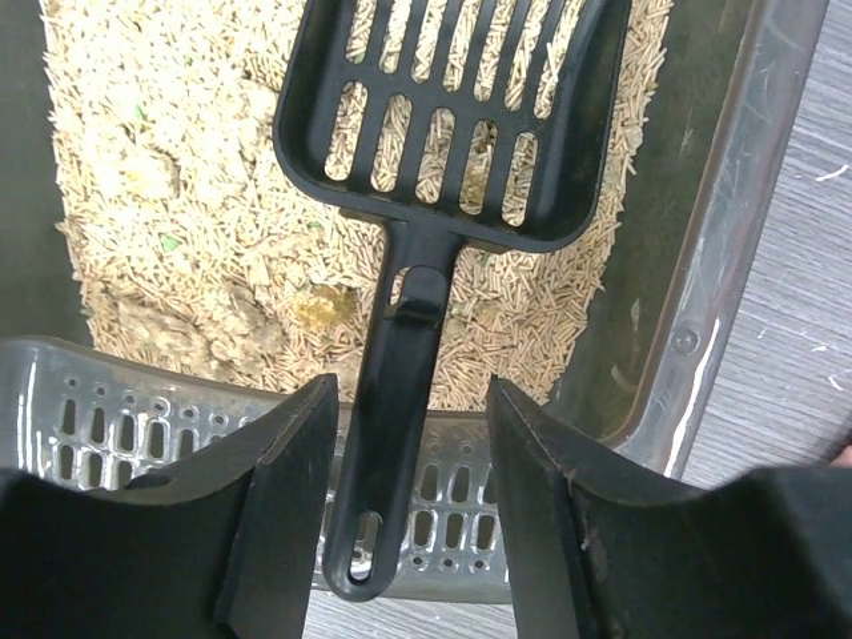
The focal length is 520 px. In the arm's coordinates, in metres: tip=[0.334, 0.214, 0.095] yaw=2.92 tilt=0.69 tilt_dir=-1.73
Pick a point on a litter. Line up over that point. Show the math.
Litter: at (173, 240)
Where the gripper would land: (411, 386)
Offset right in the image: about -0.100 m
Offset up in the image: about 0.041 m
Image right, in the arm's axes = (cos(yaw), sin(yaw)) = (cos(2.92), sin(2.92)) = (-0.976, 0.220)
Image up, in the arm's axes = (-sin(yaw), cos(yaw)) = (-0.220, -0.976)
Move = offset right * image right + offset up * image up = -0.100 * (-0.976, 0.220) + 0.041 * (-0.220, -0.976) = (0.089, -0.062) m
New position = tip + move = (0.334, 0.214) + (0.089, -0.062) = (0.423, 0.152) m
Length of the move = sqrt(0.089^2 + (-0.062)^2) = 0.108 m
Already lined up (within 0.02 m)? 0.108 >= 0.02, so no
